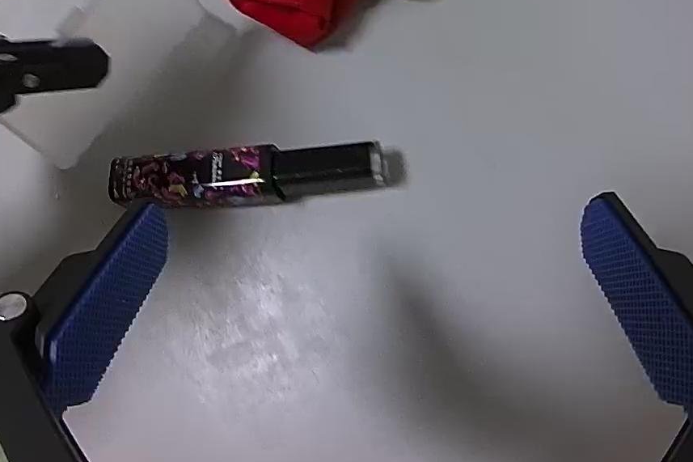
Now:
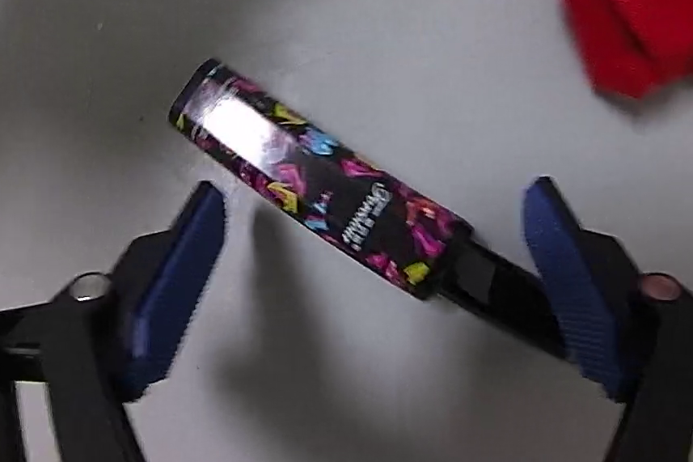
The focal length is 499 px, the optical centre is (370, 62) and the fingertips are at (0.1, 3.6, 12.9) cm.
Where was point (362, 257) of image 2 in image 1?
[229, 192]
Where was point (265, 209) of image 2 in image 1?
[180, 207]
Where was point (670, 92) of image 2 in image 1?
[358, 19]
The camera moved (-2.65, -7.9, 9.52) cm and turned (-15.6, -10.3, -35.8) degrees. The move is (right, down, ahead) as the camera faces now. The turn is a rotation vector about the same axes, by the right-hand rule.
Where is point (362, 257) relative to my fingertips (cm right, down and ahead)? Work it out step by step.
In image 1: (229, 192)
Lens distortion: small
With the camera's turn undone = (229, 192) rotated by (15.6, 10.3, 35.8) degrees = (312, -15)
Disparity in y = -15 − 257 = -272 px
Pixels from centre = -15 − 62 = -77 px
Depth = (focal length × move down − pixels from centre × move ahead) / disparity = (499 × (-7.9) − (-77) × 9.52) / (-272) = (-3942.1 − (-733.04)) / (-272) = -3209.06 / (-272) = 11.8 cm
Right of the camera ≈ -0.2 cm
Down from the camera ≈ 4.9 cm
From the fingertips = (right, down, depth) − fingertips = (-0.2, 4.9, 11.8) − (0.1, 3.6, 12.9) = (-0.3, 1.3, -1.1) cm
Between the fingers? yes
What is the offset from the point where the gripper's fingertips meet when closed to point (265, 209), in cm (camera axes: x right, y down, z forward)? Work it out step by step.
In image 1: (180, 207)
Lens distortion: large, but it mostly cancels out here
With the camera's turn undone = (180, 207) rotated by (15.6, 10.3, 35.8) degrees = (269, -31)
Disparity in y = -31 − 209 = -240 px
Pixels from centre = -31 − 62 = -93 px
Depth = (focal length × move down − pixels from centre × move ahead) / disparity = (499 × (-7.9) − (-93) × 9.52) / (-240) = (-3942.1 − (-885.36)) / (-240) = -3056.74 / (-240) = 12.7 cm
Right of the camera ≈ -2.8 cm
Down from the camera ≈ 3.9 cm
From the fingertips = (right, down, depth) − fingertips = (-2.8, 3.9, 12.7) − (0.1, 3.6, 12.9) = (-2.9, 0.3, -0.2) cm
Between the fingers? maybe
